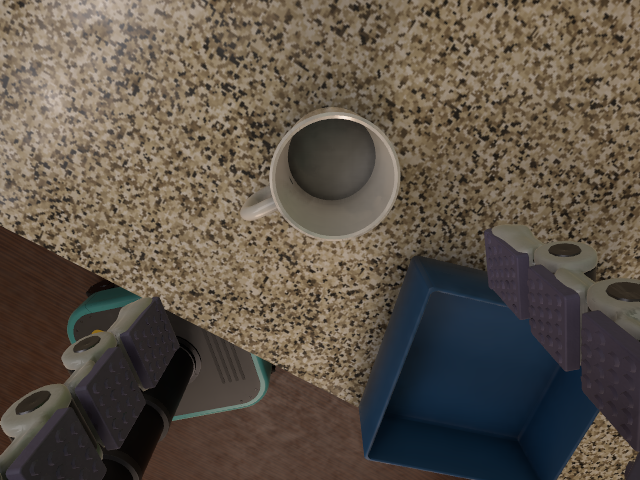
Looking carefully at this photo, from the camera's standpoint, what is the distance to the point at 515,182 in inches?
14.96

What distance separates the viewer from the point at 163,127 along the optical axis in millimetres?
363

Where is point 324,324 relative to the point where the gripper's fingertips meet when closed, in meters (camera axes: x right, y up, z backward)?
(0.004, -0.071, -0.286)

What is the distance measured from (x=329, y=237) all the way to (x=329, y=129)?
11.2 cm

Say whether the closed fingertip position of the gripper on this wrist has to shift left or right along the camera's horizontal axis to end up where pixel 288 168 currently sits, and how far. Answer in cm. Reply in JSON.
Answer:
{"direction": "left", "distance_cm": 2.9}

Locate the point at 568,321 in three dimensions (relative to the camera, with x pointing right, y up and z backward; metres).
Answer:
(0.059, -0.019, -0.097)

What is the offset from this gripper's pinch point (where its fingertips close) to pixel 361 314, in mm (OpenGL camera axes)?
(42, -60, -282)

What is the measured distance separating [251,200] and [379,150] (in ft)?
0.367

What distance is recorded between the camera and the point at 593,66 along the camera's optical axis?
34.4 centimetres

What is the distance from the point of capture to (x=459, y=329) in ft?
1.414

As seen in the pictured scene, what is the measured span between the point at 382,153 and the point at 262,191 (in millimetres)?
106

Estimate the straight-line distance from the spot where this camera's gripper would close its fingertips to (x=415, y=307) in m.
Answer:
0.233

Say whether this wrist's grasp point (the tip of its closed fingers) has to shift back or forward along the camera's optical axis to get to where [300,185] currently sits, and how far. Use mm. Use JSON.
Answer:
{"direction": "forward", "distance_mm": 227}

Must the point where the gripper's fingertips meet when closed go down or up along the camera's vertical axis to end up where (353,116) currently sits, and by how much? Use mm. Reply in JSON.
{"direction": "up", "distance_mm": 98}

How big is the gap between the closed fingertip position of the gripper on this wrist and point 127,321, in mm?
66

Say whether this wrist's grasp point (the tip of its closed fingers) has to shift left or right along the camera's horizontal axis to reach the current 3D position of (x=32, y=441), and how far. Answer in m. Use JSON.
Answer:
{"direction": "left", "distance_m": 0.064}

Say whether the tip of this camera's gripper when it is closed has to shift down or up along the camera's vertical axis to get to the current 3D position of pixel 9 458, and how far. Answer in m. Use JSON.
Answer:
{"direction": "down", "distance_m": 0.029}

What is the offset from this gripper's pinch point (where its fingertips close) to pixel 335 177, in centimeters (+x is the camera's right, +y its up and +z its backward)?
(1.3, 7.5, -22.4)

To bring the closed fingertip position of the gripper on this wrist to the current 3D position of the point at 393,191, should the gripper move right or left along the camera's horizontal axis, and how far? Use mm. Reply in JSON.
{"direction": "right", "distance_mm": 50}

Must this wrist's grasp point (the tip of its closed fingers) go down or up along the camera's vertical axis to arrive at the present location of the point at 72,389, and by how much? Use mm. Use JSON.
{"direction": "down", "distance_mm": 21}
